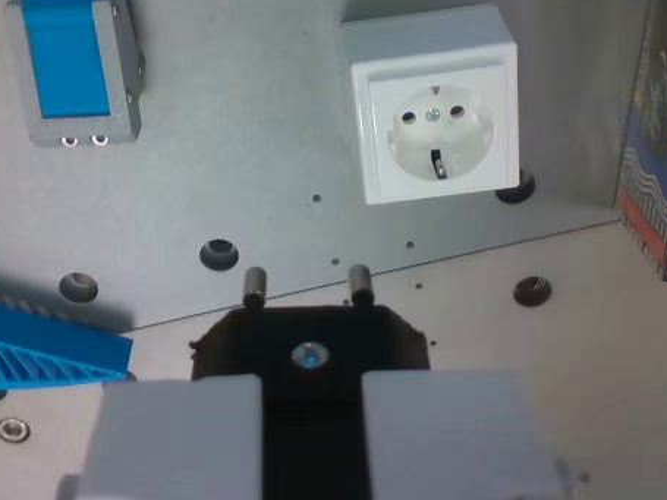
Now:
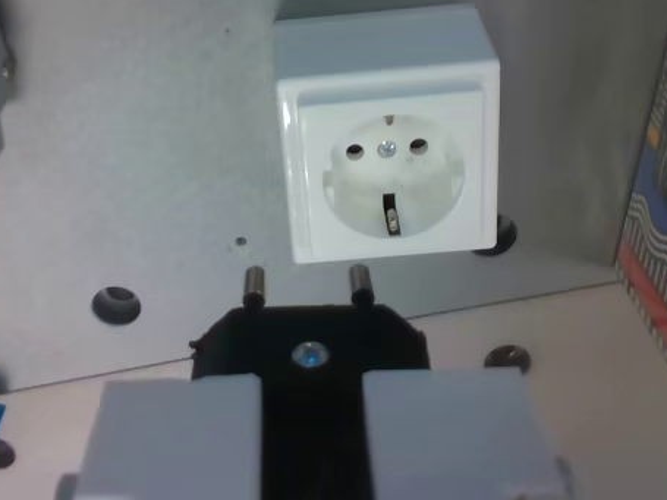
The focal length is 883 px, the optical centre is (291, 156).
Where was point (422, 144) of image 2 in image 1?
[460, 110]
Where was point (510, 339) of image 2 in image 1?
[534, 271]
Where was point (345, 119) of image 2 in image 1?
[402, 91]
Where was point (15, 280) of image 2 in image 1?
[140, 236]
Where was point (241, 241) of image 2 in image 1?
[316, 198]
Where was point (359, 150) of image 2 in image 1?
[412, 116]
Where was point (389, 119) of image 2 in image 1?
[435, 89]
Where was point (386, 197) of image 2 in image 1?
[433, 152]
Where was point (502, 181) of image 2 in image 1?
[521, 141]
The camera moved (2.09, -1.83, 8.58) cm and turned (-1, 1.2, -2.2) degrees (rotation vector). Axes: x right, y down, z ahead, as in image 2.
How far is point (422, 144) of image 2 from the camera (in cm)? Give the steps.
Same point in image 1: (460, 110)
Lens distortion: small
With the camera's turn undone = (460, 110) rotated by (1, -1.2, 2.2) degrees = (443, 101)
Shift in y = 101 − 144 = -43 px
Pixels from centre = 101 − 156 = -55 px
Depth = (focal length × move down − pixels from centre × move ahead) ÷ shift = (883 × (-1.83) − (-55) × 8.58) ÷ (-43) = (-1615.89 − (-471.9)) ÷ (-43) = -1143.99 ÷ (-43) = 26.6 cm
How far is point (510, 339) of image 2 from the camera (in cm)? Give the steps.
Same point in image 1: (534, 271)
Lens distortion: small
With the camera's turn undone = (534, 271) rotated by (1, -1.2, 2.2) degrees = (509, 264)
Shift in y = 264 − 339 = -75 px
Pixels from centre = 264 − 156 = 108 px
Depth = (focal length × move down − pixels from centre × move ahead) ÷ shift = (883 × (-1.83) − 108 × 8.58) ÷ (-75) = (-1615.89 − 926.64) ÷ (-75) = -2542.53 ÷ (-75) = 33.9 cm
